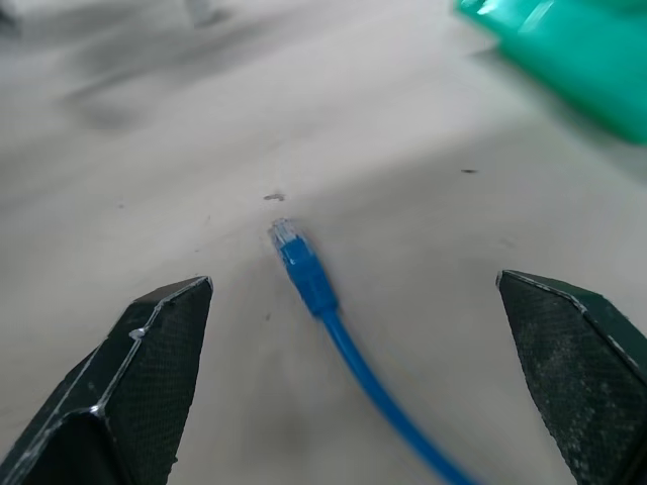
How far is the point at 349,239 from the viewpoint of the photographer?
13.8 centimetres

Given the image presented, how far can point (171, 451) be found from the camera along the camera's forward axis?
74 millimetres

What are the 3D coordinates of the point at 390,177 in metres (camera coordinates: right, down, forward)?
(0.027, -0.025, 0.151)

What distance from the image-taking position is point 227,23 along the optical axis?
0.765 ft

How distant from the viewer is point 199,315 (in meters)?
0.094

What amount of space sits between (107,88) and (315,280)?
174 millimetres

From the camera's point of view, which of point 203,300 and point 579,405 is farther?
point 203,300

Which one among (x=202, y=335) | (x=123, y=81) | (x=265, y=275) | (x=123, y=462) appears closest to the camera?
(x=123, y=462)

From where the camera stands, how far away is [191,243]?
0.144m

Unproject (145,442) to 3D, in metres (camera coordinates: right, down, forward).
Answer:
(-0.028, 0.033, 0.065)

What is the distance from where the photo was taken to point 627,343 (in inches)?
2.49

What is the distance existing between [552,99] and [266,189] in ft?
0.402

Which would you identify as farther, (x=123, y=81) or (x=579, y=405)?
(x=123, y=81)

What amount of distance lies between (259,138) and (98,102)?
10.2cm

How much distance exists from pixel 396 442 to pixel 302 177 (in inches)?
3.85

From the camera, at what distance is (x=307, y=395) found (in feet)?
0.351

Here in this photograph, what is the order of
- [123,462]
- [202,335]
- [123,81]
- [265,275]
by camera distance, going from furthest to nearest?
[123,81] → [265,275] → [202,335] → [123,462]

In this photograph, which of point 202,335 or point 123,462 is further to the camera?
point 202,335

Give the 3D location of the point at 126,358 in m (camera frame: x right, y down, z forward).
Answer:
(-0.030, 0.018, 0.063)

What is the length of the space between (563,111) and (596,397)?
5.22 inches

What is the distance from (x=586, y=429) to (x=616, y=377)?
0.039 ft

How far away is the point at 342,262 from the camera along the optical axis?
0.436 ft

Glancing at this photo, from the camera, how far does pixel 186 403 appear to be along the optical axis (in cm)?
8.2
